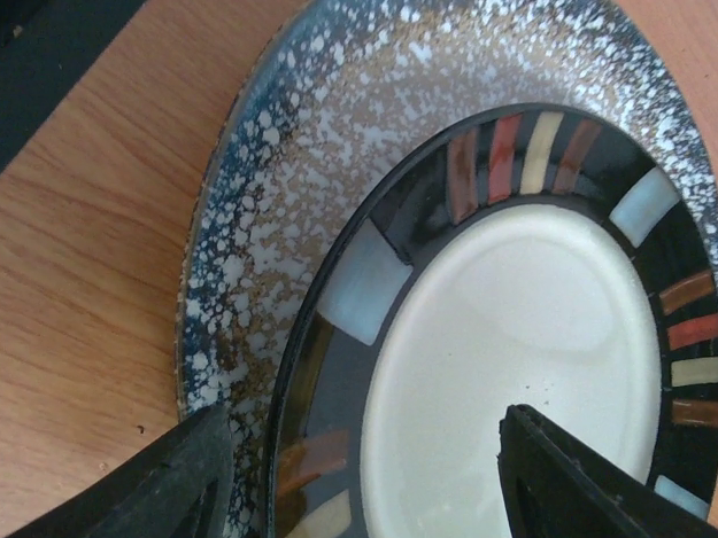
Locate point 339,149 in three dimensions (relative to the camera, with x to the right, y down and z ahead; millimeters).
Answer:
(-6, -37, 140)

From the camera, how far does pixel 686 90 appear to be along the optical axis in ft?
0.859

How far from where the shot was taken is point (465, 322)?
0.156 m

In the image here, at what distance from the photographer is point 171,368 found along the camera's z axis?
0.415 feet

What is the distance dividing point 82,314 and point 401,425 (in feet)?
0.317

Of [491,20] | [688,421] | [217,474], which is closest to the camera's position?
[217,474]

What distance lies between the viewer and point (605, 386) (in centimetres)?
19.4

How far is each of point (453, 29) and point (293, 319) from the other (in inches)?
4.62

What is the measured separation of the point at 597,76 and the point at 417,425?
6.85 inches

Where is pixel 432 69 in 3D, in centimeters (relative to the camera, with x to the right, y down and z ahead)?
(2.6, -7.1, 15.8)

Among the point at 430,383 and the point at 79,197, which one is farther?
the point at 430,383

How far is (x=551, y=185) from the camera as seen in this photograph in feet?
0.535

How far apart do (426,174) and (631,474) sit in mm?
175

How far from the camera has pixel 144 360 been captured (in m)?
0.123

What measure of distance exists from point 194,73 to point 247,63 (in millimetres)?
17

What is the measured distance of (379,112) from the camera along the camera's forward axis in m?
0.148

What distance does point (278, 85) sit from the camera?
12.1cm

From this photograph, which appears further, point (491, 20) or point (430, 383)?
point (491, 20)

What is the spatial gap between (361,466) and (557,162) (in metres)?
0.122

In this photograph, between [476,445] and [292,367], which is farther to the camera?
[476,445]

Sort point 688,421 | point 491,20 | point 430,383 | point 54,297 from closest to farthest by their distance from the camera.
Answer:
point 54,297, point 430,383, point 491,20, point 688,421

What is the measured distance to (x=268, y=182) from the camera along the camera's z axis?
125 millimetres

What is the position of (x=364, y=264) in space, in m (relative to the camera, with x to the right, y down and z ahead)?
(0.001, -0.001, 0.117)
